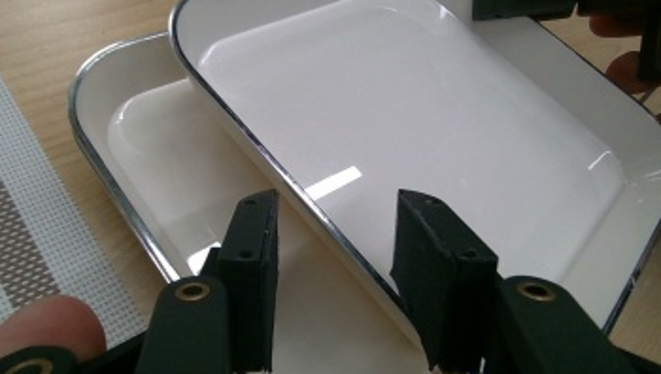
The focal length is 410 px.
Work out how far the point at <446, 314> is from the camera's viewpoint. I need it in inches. 2.9 inches
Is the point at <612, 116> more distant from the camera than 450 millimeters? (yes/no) no
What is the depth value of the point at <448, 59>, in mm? 196 millimeters
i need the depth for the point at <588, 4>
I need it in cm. 18.7 centimeters
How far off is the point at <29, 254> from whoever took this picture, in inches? 4.4 inches
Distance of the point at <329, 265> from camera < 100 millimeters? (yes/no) no
